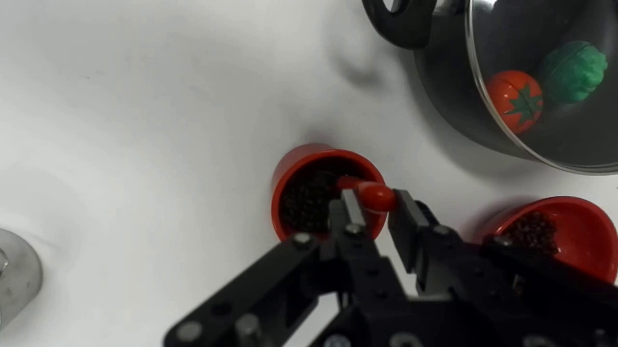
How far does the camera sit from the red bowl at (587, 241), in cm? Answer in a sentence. Seen from the camera, the red bowl at (587, 241) lies at a depth of 38.8 centimeters.
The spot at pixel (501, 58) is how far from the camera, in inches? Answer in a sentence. The distance from the camera to the spot at pixel (501, 58) is 14.0 inches.
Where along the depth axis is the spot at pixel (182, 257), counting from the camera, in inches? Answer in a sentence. In camera coordinates, the spot at pixel (182, 257) has a depth of 13.8 inches.
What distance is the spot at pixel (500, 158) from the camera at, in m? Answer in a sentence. Measured from the camera, the spot at pixel (500, 158) is 0.384 meters away.
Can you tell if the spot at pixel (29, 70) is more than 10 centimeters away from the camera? Yes.
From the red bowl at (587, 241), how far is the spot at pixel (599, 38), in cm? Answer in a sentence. In the real scene, the red bowl at (587, 241) and the spot at pixel (599, 38) are separated by 21.4 centimeters, point to point.
